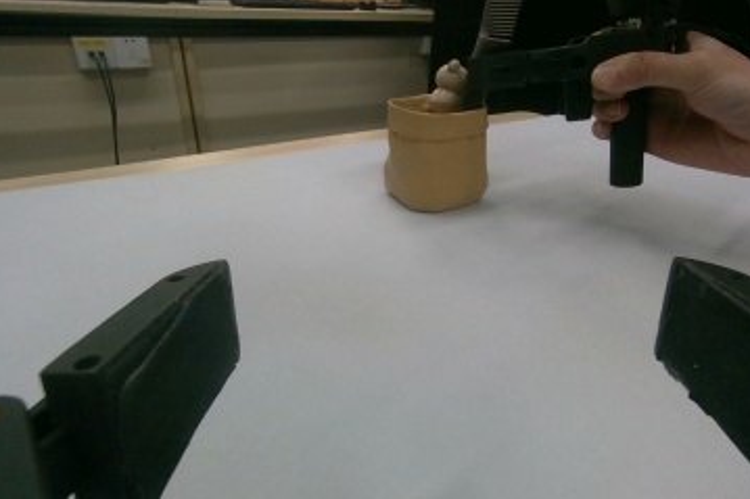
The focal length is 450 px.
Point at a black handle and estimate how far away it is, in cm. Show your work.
Location: (629, 128)
Opposite edges: (611, 137), (644, 139)
Size in pixels = √((644 - 611)² + (139 - 137)²) = 33 px
Actual size ≈ 2.3 cm
Depth = focal length · actual size / size in pixels = 450 · 2.3 / 33 = 31.4 cm
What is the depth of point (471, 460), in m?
0.168
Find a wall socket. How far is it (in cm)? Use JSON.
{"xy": [126, 51], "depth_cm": 121.8}
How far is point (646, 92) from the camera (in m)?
0.311
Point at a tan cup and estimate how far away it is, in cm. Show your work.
Location: (435, 161)
Opposite edges: (436, 113), (436, 211)
Size in pixels = 211 - 113 = 98 px
Actual size ≈ 7.3 cm
Depth = focal length · actual size / size in pixels = 450 · 7.3 / 98 = 33.5 cm
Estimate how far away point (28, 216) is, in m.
0.316
